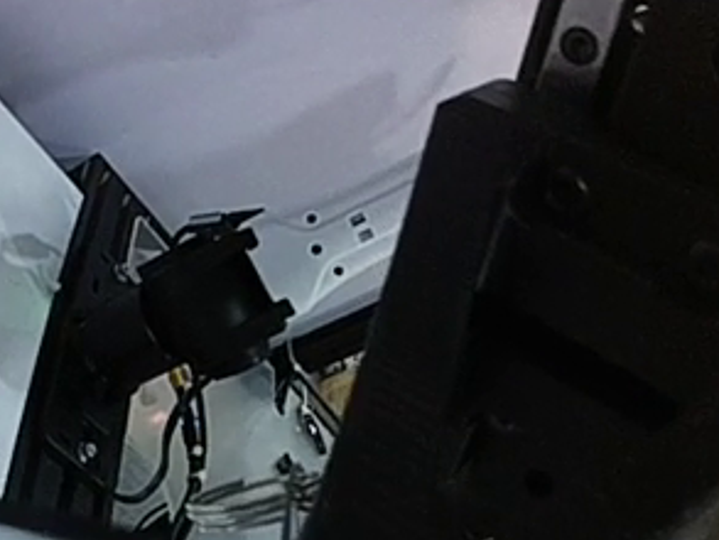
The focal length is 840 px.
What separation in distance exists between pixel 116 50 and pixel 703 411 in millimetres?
631

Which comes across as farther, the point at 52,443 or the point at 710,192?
the point at 52,443

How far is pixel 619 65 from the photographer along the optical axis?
0.376ft

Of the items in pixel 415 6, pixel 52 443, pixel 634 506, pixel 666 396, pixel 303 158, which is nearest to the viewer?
pixel 634 506

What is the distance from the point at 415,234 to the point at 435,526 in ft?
0.115

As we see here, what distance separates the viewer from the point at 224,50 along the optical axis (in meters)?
0.652

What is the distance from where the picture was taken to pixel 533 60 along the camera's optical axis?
0.402ft

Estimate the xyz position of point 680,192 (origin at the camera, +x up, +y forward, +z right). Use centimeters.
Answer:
(1.0, 10.1, 4.0)

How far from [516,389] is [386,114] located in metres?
0.614

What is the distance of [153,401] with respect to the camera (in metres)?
0.602

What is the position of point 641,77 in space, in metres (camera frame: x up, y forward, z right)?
(0.027, 0.111, 0.039)

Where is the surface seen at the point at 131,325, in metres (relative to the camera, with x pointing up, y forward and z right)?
(-0.033, 0.518, -0.143)

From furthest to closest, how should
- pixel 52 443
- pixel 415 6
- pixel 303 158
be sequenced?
pixel 303 158, pixel 415 6, pixel 52 443

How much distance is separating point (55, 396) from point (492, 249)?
446 mm

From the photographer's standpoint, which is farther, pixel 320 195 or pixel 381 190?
pixel 320 195

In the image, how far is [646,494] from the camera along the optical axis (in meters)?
0.072

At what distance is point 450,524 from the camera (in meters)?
0.068

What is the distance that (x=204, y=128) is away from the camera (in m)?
0.693

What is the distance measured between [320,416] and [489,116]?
32.76 inches

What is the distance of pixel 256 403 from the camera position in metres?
0.783

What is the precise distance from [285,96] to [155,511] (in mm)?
345

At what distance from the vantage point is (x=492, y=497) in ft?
0.229

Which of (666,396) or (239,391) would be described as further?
(239,391)
